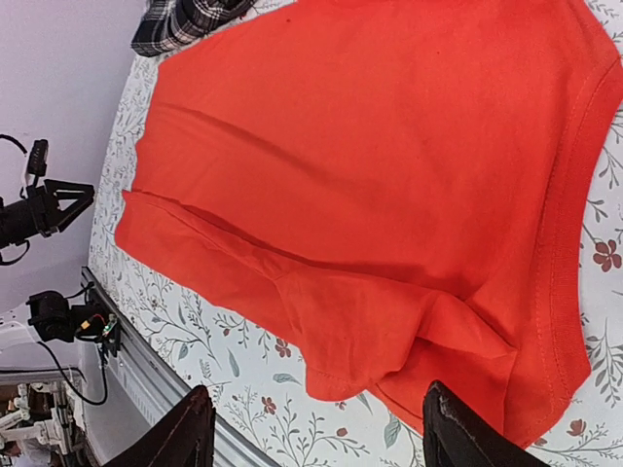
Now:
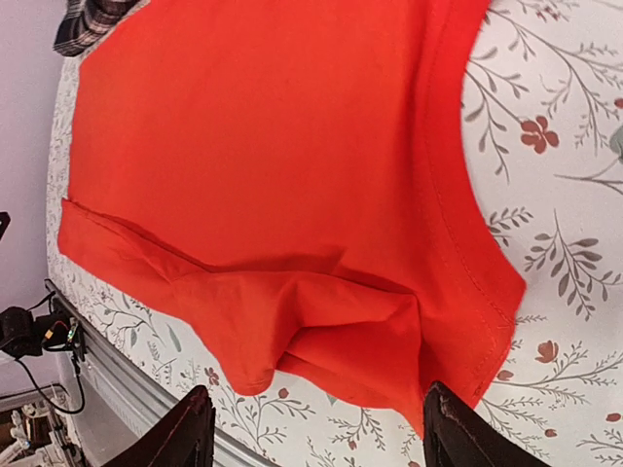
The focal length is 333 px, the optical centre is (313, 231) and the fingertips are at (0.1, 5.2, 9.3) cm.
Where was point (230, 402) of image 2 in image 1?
[282, 431]
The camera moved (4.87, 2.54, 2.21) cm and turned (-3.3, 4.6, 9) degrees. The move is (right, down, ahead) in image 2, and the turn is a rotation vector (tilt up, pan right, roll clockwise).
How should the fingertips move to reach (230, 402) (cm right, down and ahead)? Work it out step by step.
Match in image 1: (282, 431)
Lens distortion: too large to triangulate
Estimated depth ≈ 25.0 cm
Right of the camera ≈ -7.0 cm
Down from the camera ≈ 14.4 cm
From the fingertips = (right, down, depth) - fingertips = (-7.0, 14.4, 25.0) - (0.1, 5.2, 9.3) = (-7.1, 9.2, 15.7) cm
Between the fingers? no
